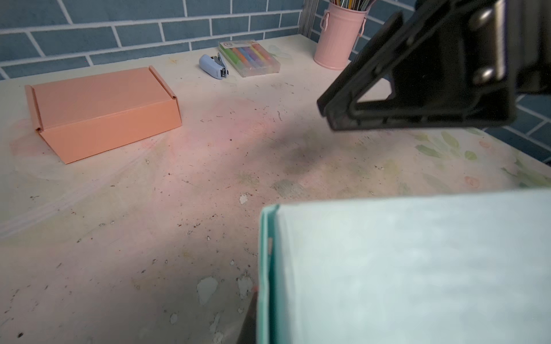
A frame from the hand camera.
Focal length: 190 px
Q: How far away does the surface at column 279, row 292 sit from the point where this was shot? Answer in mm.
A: around 89mm
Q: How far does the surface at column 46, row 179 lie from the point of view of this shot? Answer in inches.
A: around 8.9in
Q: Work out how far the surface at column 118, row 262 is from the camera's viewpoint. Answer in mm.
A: around 186mm
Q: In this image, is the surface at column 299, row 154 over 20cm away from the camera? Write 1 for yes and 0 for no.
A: 1
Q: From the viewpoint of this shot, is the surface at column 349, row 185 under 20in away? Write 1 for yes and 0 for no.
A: 1
